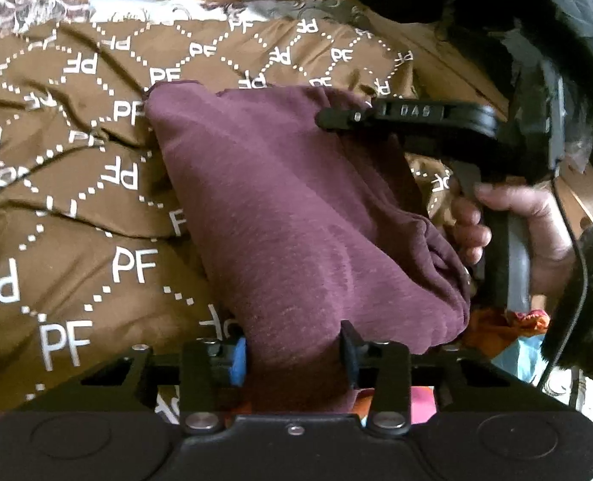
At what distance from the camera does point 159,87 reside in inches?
9.00

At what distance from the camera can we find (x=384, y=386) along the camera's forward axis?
73 mm

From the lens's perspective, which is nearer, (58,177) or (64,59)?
(58,177)

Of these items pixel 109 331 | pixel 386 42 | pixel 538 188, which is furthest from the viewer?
pixel 386 42

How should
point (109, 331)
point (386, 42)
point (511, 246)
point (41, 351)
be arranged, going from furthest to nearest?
point (386, 42) → point (511, 246) → point (109, 331) → point (41, 351)

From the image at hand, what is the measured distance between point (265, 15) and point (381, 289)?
46.2 cm

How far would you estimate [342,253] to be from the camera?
0.501 feet

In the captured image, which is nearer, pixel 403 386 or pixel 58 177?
pixel 403 386

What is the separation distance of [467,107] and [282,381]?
0.20 metres

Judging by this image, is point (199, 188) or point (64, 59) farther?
point (64, 59)

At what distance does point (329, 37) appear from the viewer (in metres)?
0.38

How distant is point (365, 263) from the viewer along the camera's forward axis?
0.514ft

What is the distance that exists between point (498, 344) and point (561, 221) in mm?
172

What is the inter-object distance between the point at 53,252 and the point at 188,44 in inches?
10.65

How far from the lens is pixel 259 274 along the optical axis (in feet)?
0.47

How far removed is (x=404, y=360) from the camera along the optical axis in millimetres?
86

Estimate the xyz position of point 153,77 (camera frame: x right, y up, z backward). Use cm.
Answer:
(-13.6, 15.8, -25.8)

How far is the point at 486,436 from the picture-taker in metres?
0.05

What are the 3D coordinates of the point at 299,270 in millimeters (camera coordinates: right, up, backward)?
(2, -13, -142)

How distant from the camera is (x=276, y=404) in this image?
0.432ft

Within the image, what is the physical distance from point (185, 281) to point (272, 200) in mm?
89

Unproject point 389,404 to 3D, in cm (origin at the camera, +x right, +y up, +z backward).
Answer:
(2.2, -3.7, -6.5)

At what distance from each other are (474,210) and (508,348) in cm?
18.0
